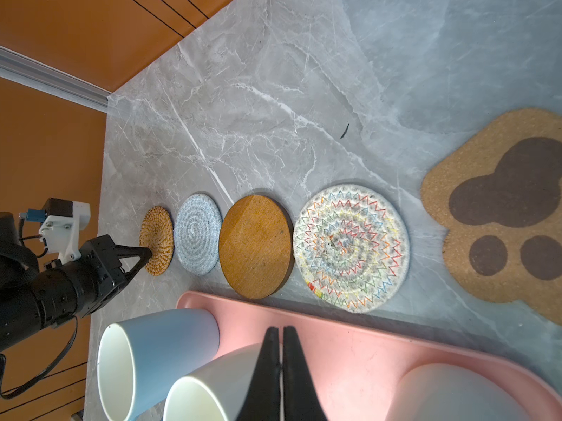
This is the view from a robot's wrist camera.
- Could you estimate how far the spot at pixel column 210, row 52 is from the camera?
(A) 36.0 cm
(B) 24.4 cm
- A
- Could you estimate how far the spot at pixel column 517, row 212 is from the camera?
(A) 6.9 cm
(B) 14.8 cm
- B
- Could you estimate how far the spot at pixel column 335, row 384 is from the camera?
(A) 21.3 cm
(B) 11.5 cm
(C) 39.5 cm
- A
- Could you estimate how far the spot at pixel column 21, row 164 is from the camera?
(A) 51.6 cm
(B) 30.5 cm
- A
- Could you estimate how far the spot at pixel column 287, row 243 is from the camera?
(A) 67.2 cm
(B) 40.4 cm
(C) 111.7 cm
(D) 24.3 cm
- D
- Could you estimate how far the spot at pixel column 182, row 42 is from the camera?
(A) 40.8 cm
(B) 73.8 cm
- A
